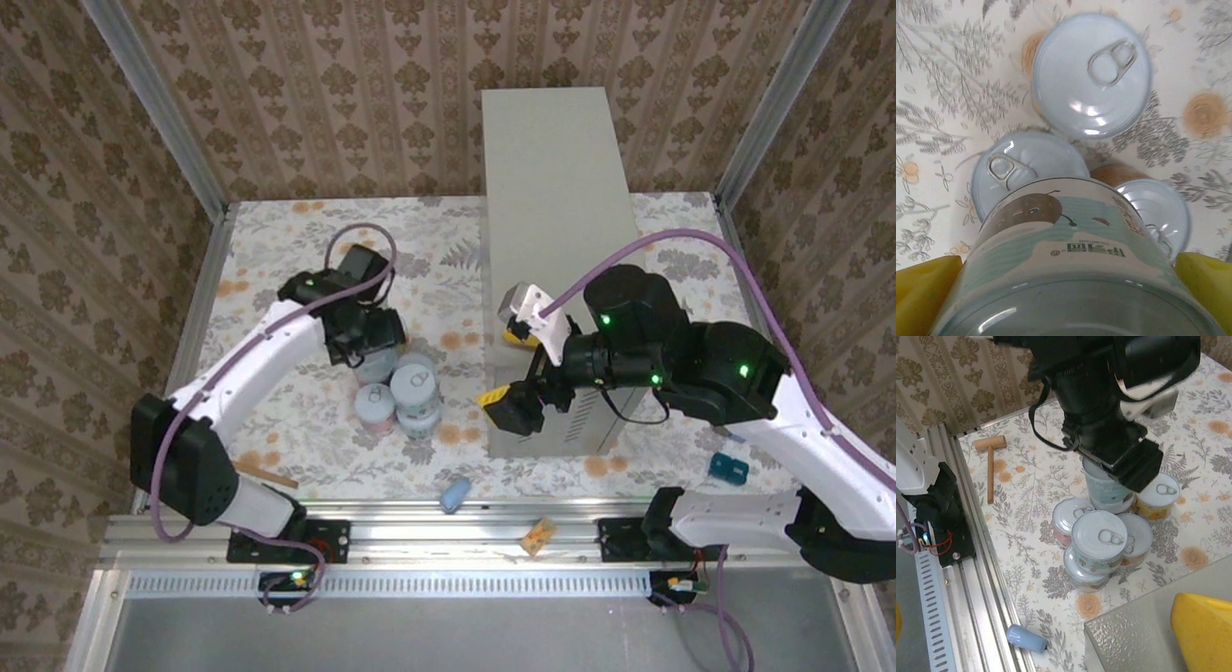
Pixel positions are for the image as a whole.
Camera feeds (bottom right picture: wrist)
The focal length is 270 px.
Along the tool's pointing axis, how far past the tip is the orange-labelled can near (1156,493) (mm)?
356 mm
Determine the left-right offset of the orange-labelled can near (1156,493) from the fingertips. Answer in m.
0.213 m to the right
